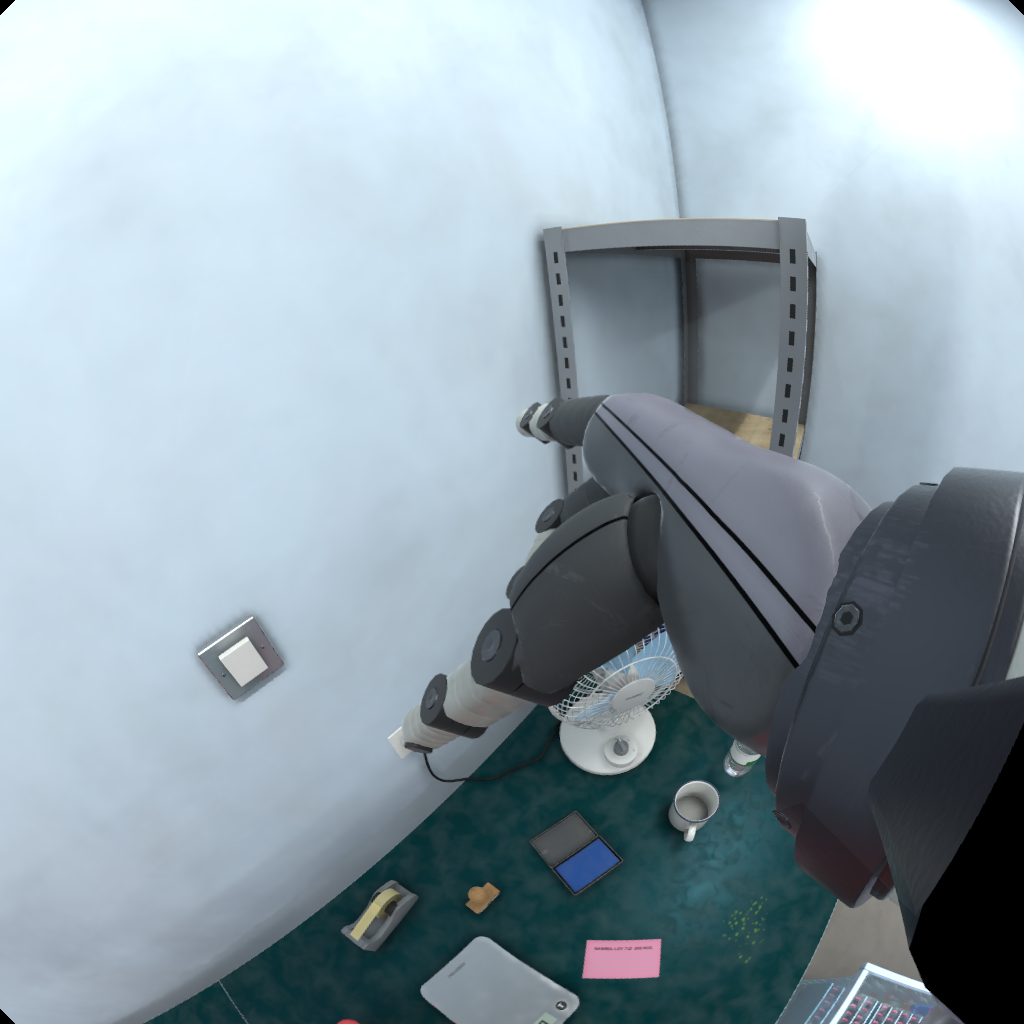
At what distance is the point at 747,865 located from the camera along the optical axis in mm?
514

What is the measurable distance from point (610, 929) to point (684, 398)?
4.737 feet

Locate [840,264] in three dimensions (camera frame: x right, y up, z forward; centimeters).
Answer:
(93.1, 70.2, 82.3)

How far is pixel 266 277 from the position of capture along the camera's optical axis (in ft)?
1.140

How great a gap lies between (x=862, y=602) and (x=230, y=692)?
57.1 cm

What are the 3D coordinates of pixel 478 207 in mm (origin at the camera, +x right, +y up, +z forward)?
(-49, 449, 523)

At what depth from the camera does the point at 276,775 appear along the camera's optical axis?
0.488 m

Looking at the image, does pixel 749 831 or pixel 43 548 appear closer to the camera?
pixel 43 548

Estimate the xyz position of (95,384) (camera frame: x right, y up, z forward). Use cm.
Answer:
(-37.5, 11.5, 24.5)

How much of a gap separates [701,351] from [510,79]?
103.6 cm

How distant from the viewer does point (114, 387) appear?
0.857ft

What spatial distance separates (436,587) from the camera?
66.9cm

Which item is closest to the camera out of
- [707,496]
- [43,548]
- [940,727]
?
[940,727]

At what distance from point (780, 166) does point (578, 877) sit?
177.3 cm

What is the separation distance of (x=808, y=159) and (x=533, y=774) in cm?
172.6

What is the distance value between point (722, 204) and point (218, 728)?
1.662 meters

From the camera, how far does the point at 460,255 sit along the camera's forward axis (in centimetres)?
52.9

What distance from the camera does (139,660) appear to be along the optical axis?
32.2 centimetres

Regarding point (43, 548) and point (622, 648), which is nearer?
point (622, 648)

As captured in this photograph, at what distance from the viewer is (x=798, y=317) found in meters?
0.443

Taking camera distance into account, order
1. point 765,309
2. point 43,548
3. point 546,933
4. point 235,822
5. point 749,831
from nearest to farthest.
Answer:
1. point 43,548
2. point 235,822
3. point 546,933
4. point 749,831
5. point 765,309

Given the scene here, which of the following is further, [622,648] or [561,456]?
[561,456]

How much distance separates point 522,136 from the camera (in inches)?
20.94
